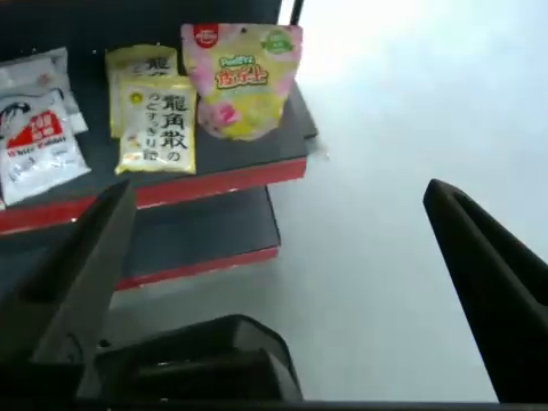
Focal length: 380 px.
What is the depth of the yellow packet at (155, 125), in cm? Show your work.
Actual size ≈ 11.3 cm
Opposite edges: (128, 125), (194, 125)
Size in pixels = 194 - 128 = 66 px
Depth = focal length × actual size / size in pixels = 380 × 11.3 / 66 = 65.1 cm
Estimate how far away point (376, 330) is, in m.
1.159
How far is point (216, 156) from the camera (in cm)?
67.0
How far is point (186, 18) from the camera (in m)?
0.694
